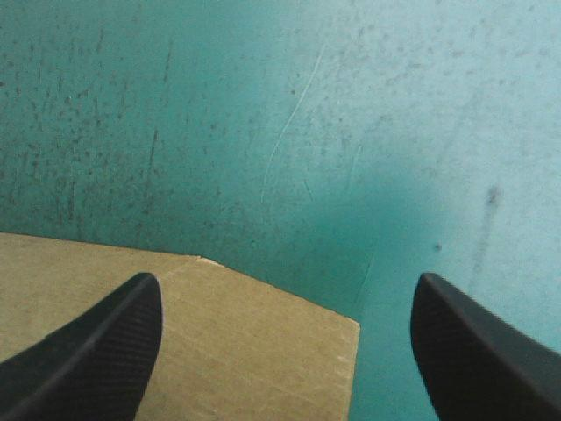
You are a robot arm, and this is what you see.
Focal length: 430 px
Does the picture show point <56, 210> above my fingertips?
yes
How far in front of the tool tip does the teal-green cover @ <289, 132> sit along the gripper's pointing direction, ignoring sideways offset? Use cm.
13.8 centimetres
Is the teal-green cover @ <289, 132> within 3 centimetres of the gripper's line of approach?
yes
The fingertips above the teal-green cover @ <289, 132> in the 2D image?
no
